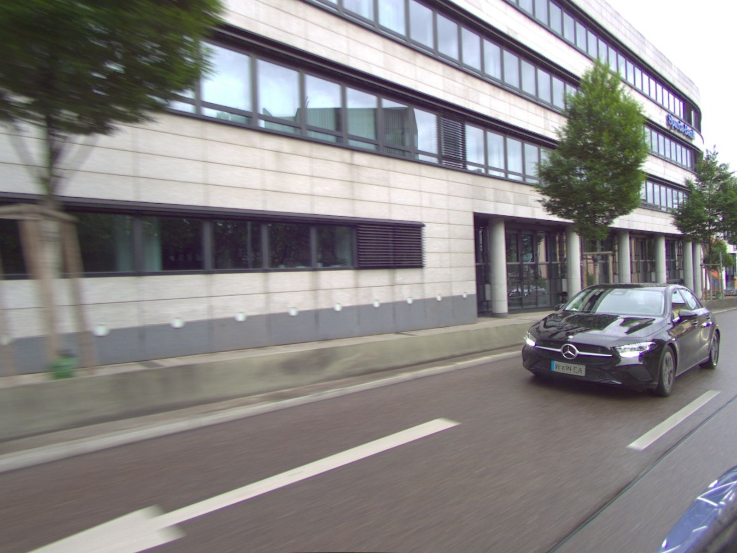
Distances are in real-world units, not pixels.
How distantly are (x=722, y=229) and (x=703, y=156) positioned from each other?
397 centimetres

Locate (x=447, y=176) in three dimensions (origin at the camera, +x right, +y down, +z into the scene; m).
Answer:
(2.79, -3.42, 16.30)

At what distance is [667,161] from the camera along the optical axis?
3357cm

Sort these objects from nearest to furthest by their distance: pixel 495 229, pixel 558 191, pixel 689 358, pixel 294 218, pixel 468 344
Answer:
pixel 689 358
pixel 468 344
pixel 294 218
pixel 558 191
pixel 495 229

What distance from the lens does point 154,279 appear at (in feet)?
30.8

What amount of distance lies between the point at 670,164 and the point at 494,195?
23.5 meters

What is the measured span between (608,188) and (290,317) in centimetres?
1017

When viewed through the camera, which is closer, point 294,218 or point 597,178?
point 294,218

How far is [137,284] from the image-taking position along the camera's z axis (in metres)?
9.19

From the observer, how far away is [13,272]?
7.74 metres

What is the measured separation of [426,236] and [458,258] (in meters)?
1.84

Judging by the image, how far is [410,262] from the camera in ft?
48.6

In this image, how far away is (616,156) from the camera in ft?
45.5

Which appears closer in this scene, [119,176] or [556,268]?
[119,176]

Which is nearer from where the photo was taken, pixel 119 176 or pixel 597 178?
pixel 119 176

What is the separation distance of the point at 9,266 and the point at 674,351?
10414 mm

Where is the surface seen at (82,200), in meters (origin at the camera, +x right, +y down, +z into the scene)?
(-5.40, -1.38, 8.34)

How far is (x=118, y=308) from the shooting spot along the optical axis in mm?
8906

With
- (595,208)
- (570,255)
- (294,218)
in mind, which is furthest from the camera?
(570,255)

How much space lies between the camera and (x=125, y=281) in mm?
8999

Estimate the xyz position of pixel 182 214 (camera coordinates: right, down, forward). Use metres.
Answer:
(-4.04, -1.29, 9.71)

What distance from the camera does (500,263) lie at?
19.7 m

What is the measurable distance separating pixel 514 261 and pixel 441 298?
764cm
